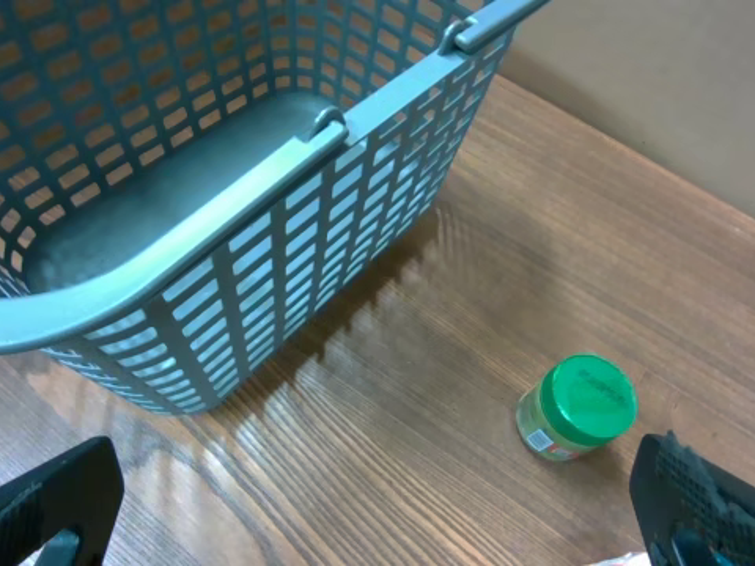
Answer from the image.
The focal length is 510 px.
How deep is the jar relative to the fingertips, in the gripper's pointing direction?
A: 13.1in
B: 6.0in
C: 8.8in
C
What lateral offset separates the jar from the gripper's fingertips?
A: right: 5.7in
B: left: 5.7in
A
